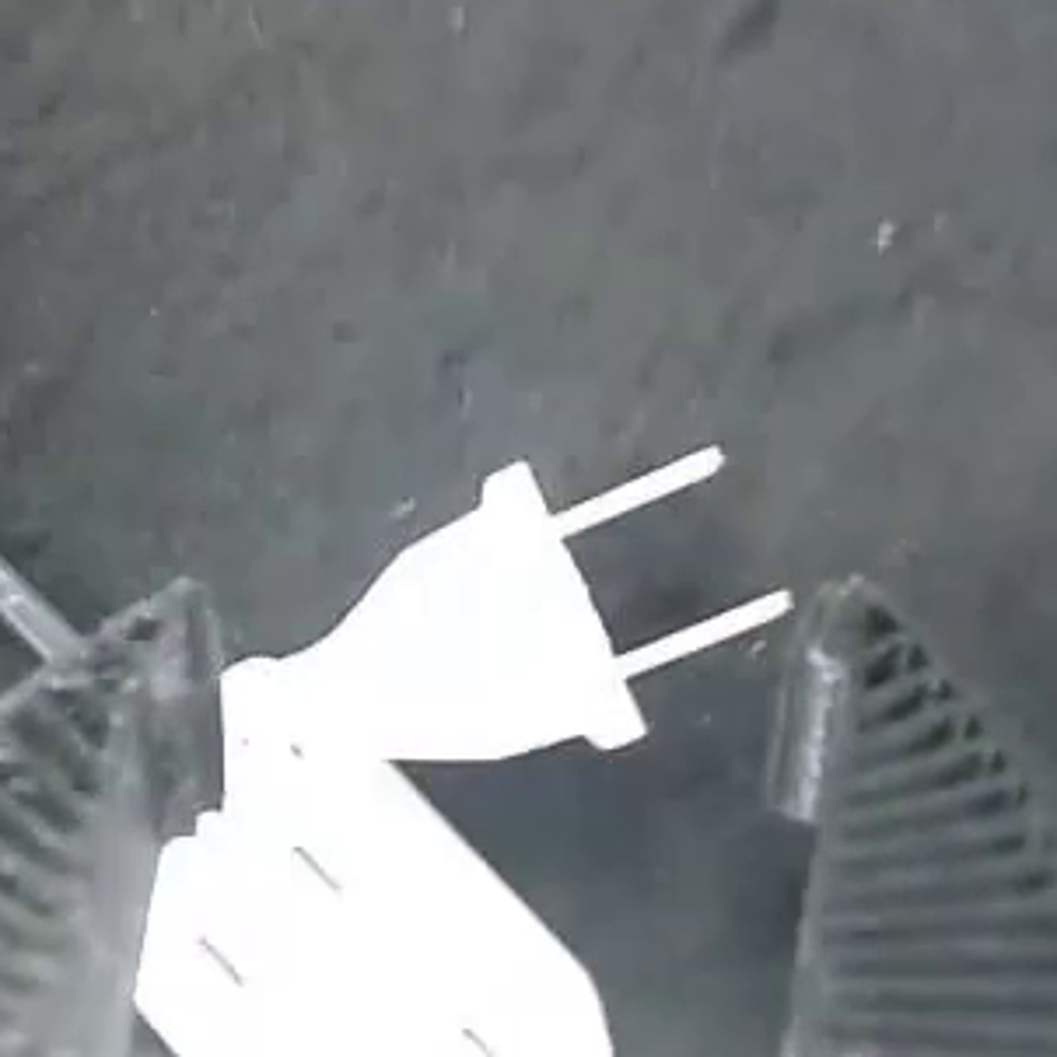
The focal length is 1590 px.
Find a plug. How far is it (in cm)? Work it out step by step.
Position in the image: (470, 656)
Edge pixels: (485, 488), (516, 753)
Span in the image = √((516 − 485)² + (753 − 488)²) = 267 px
Actual span ≈ 2.6 cm
Distance from the camera = focal length × actual span ÷ span in the image = 1590 × 2.6 ÷ 267 = 15.5 cm
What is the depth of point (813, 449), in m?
0.155
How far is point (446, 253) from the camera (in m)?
0.156
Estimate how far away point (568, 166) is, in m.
0.155
